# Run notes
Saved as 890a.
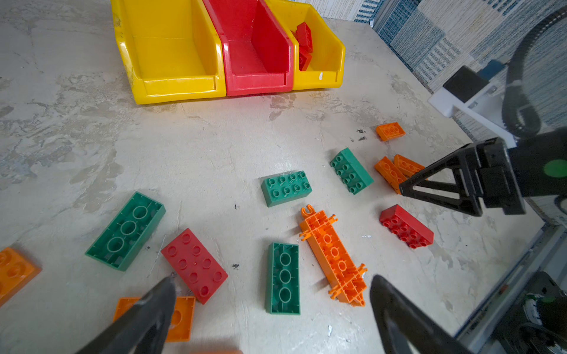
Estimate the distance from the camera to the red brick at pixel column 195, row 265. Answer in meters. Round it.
0.20
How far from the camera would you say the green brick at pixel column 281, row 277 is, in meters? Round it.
0.22
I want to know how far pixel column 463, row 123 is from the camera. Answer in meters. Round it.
0.57
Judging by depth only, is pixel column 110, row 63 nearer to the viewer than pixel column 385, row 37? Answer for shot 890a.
Yep.
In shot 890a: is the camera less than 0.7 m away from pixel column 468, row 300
Yep.
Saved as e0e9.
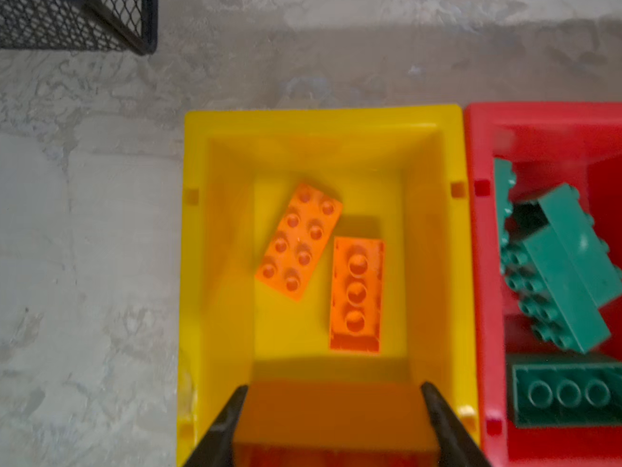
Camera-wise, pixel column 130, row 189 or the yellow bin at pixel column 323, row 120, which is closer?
yellow bin at pixel column 323, row 120
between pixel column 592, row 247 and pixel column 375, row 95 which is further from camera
pixel column 375, row 95
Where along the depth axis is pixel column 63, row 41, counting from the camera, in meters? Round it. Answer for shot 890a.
0.30
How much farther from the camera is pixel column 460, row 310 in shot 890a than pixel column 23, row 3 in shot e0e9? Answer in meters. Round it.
0.17
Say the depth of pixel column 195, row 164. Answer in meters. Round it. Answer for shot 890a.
0.27
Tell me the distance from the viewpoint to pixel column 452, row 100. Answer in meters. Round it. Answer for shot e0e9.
0.20
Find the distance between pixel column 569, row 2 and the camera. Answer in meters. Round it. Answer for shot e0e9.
0.20
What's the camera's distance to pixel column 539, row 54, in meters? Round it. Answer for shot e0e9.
0.20
